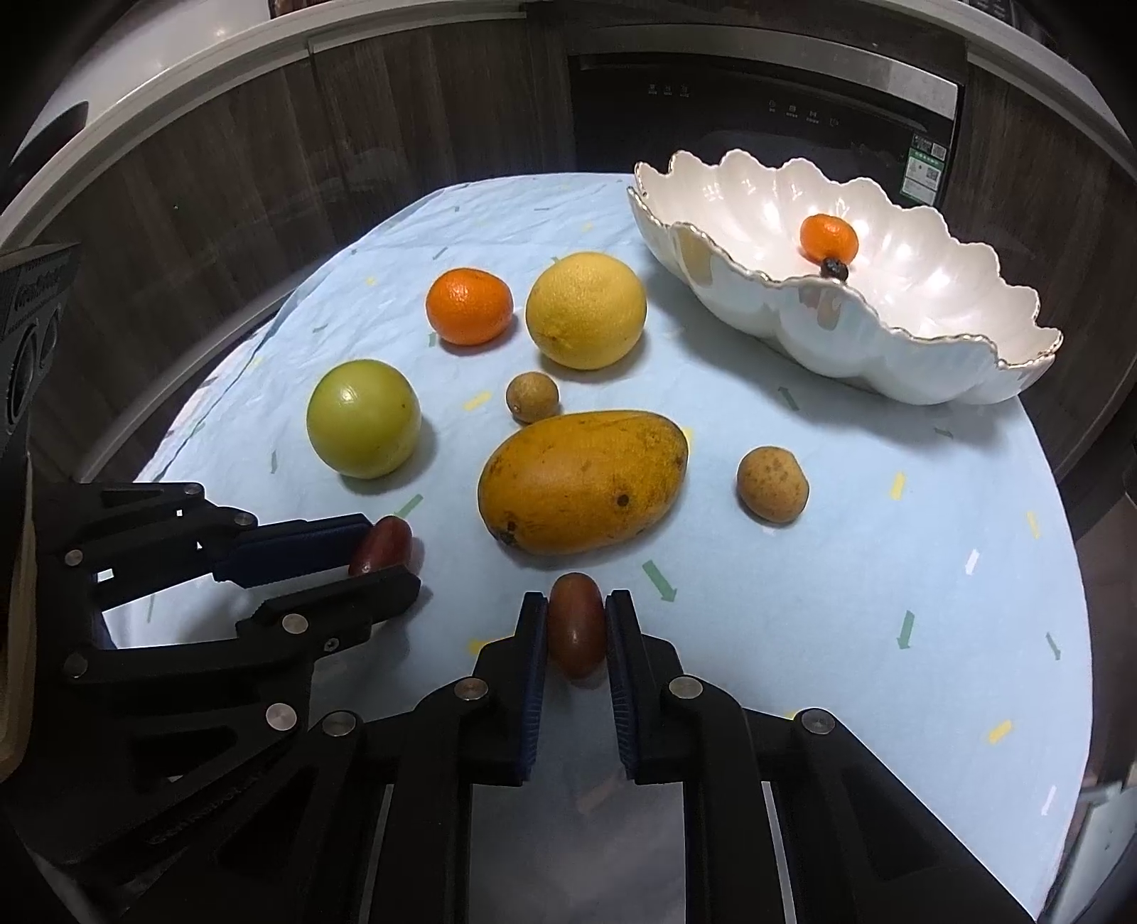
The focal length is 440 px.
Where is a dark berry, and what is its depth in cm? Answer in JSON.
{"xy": [831, 267], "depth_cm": 23.4}
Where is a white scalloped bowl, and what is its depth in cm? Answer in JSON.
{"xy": [925, 322], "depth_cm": 21.4}
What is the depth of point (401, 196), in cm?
51.1
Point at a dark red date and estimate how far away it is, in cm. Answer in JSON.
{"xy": [384, 546], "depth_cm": 13.3}
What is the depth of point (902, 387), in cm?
14.5
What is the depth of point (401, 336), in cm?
23.6
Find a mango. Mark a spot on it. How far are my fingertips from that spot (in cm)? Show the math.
Where the fingertips would meet: at (578, 609), depth ≈ 12.9 cm
Mango: at (574, 482), depth ≈ 12.6 cm
Ahead = object depth − fingertip depth = 12.6 − 12.9 = -0.3 cm
Right of the fingertips ≈ -0.1 cm
Down from the fingertips ≈ -3.8 cm
Straight-line distance = √(ahead² + right² + down²) = √((-0.3)² + (-0.1)² + (-3.8)²) = 3.8 cm
